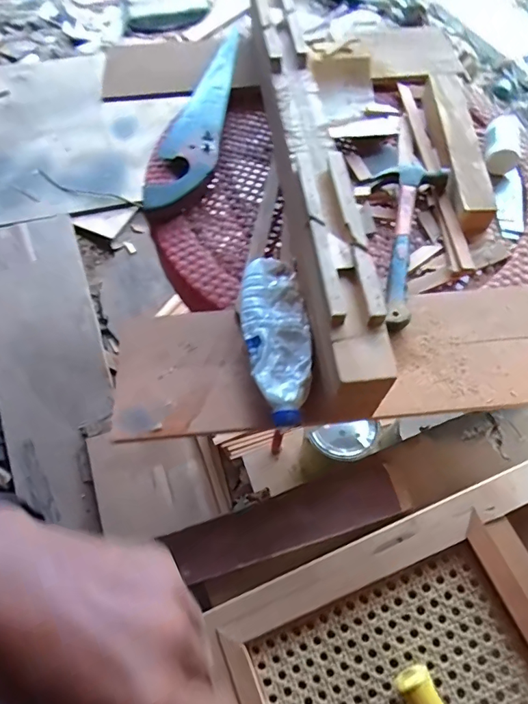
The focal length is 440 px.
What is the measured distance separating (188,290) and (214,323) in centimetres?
8.9

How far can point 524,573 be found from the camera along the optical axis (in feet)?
1.296

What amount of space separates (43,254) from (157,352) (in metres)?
1.077

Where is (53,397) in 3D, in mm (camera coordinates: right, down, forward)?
(-594, 128, 1253)

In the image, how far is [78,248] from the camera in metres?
1.401

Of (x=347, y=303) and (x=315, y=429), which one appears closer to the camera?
(x=347, y=303)

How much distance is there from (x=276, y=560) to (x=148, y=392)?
8.84 inches

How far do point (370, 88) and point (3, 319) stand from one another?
4.102 ft

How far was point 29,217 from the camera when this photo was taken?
58.06 inches

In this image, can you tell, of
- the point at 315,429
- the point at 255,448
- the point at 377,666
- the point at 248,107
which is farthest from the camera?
the point at 255,448

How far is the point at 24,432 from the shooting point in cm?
123.7

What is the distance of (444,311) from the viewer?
0.524 metres

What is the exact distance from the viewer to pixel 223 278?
0.571 metres

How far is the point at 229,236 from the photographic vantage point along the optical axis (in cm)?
61.5

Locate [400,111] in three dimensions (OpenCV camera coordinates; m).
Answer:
(0.227, -0.400, 0.738)

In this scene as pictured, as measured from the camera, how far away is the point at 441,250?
1.946 ft

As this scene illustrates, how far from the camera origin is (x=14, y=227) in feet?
4.328

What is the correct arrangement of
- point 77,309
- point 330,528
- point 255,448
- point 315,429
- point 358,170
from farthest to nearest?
point 77,309, point 255,448, point 315,429, point 358,170, point 330,528

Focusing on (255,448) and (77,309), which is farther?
(77,309)

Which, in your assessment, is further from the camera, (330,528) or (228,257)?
(228,257)

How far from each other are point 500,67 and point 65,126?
5.176 ft

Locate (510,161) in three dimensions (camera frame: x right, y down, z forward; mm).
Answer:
(363, -281, 654)

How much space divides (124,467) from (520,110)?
1735 mm
